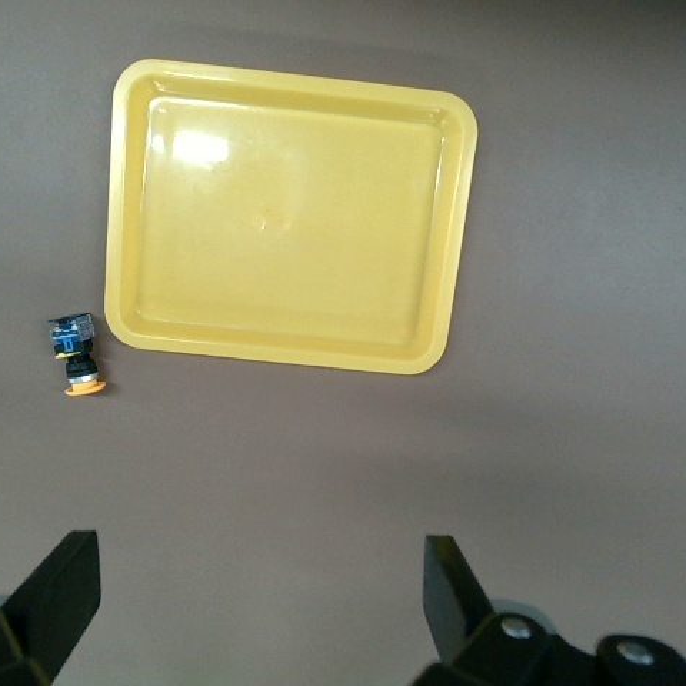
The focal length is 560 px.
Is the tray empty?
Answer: Yes, it's empty.
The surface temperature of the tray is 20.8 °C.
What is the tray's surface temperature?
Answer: 20.8 °C
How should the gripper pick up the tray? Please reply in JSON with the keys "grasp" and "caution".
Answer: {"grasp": "pinch the raised rim along one side", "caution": "lift slowly and keep it level, as the smooth surface may slip"}
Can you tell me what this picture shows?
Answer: A shiny yellow tray and a small blue, black and orange part lie on a plain grey surface, with dark gripper fingers at the bottom edge.
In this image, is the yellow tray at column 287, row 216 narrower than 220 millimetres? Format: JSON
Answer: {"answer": false}
